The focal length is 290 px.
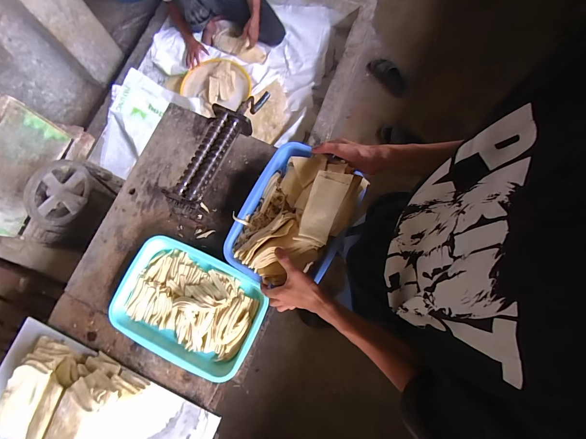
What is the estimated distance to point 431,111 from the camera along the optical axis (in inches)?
79.49

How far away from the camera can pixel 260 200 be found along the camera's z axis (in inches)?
26.00

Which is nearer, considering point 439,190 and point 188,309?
point 439,190

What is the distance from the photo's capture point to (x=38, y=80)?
4.929 feet

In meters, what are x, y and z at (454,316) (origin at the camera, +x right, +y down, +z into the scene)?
(0.162, 0.098, 0.290)

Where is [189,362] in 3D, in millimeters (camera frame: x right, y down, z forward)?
(-216, 298, 599)

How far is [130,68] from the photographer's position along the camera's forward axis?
151.3 centimetres

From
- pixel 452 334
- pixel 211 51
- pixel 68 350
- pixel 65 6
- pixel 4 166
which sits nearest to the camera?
pixel 452 334

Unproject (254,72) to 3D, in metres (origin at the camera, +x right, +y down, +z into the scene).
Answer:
(-0.219, -0.837, 1.642)

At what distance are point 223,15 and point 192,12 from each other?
0.805 feet

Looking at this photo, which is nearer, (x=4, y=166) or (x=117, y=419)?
(x=117, y=419)

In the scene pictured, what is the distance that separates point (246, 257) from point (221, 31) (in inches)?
65.22

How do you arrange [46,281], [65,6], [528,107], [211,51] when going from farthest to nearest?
[211,51], [65,6], [46,281], [528,107]

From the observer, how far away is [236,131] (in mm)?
487

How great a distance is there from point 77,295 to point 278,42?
1.681 m

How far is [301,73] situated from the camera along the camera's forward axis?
5.601 ft

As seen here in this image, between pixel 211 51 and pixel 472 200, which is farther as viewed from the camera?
pixel 211 51

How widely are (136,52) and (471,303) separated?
1900 mm

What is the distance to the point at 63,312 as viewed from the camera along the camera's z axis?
671 millimetres

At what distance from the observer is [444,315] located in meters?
0.306

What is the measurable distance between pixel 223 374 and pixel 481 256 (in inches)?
21.07

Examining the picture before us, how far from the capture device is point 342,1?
1584 millimetres

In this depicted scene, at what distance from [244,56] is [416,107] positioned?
1.185 meters
